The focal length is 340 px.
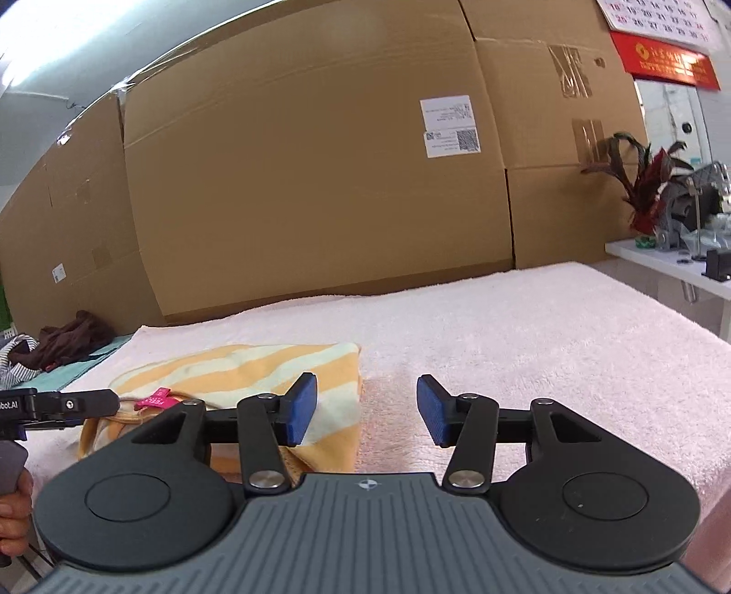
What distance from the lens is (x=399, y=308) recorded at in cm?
43.1

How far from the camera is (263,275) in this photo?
0.556 meters

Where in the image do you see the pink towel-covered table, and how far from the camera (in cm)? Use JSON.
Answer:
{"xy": [526, 329], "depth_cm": 28.9}

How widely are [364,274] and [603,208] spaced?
0.421m

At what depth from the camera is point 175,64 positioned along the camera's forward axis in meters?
0.441

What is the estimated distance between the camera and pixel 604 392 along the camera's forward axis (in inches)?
6.84

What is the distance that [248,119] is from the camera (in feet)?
1.533

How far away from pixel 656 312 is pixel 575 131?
13.19 inches

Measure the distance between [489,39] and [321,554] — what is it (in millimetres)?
589

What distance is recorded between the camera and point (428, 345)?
309mm

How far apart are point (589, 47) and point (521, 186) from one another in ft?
1.031

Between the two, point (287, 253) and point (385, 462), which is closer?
point (385, 462)

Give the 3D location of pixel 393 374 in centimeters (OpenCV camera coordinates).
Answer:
(1.9, 6.0, 27.1)

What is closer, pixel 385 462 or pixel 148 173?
pixel 385 462

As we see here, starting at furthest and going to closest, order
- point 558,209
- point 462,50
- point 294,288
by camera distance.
point 294,288 → point 558,209 → point 462,50

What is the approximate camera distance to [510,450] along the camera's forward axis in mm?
139

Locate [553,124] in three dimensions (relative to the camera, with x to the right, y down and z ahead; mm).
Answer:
(284, -273, 419)

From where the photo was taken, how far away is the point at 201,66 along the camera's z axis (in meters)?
0.441

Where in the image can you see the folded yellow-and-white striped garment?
(256, 370)
